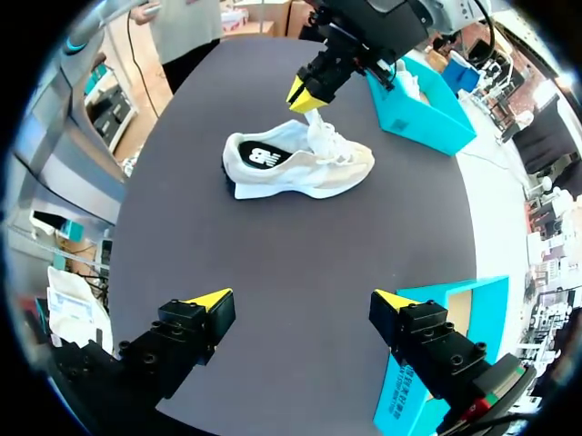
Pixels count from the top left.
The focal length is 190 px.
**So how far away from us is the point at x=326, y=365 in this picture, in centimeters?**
That's 28.7 centimeters.

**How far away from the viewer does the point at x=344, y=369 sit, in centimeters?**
I'd estimate 28.8 centimeters.

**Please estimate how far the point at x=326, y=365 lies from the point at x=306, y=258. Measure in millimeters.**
Estimated: 215 millimeters.

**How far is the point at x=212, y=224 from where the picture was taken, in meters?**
Roughly 0.329 meters from the viewpoint.

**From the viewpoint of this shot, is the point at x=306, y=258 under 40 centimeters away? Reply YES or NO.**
YES

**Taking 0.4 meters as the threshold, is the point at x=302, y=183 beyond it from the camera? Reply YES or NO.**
NO

